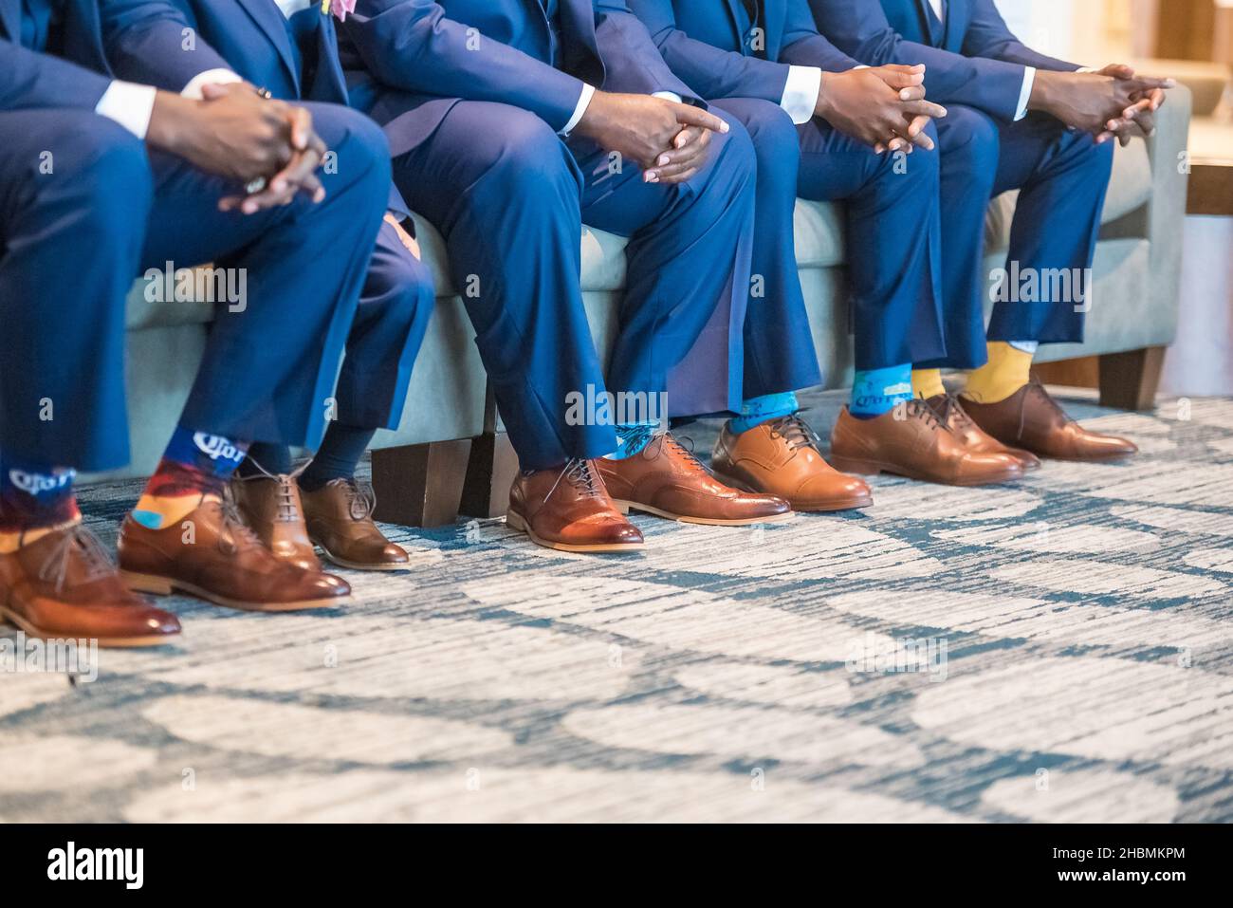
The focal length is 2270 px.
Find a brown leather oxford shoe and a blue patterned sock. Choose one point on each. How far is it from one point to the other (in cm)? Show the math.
Brown leather oxford shoe: at (220, 563), depth ≈ 270.7 cm
Blue patterned sock: at (763, 410), depth ≈ 340.8 cm
Gap in the image plane ≈ 72.1 cm
Depth gap = 340.8 − 270.7 = 70.1 cm
Distance = √(gap in the image plane² + depth gap²) = √(72.1² + 70.1²) = 100.6 cm
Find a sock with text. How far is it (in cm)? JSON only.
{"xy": [188, 476], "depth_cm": 272.1}
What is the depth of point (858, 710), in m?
2.459
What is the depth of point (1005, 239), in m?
3.939
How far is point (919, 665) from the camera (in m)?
2.600
